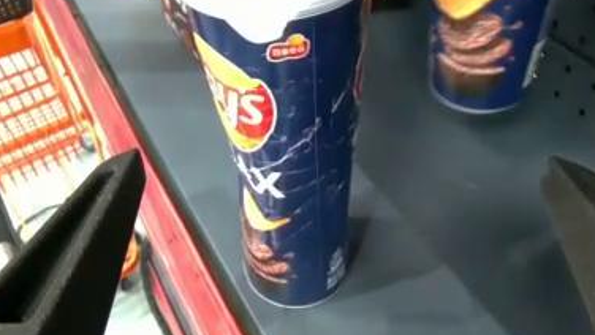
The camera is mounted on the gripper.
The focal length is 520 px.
Input: Depth-wise, pixel [397, 209] or pixel [54, 313]: which comes first?
Output: Pixel [54, 313]
Input: Tell me the distance between the camera and pixel [489, 73]. Measure in cm.
Output: 34.6 cm
Input: What's the depth of pixel [409, 247] in this frame, in cm?
Output: 34.3 cm
Input: So is pixel [420, 41] further from the camera than 20 cm, would you say? Yes or no?
Output: Yes
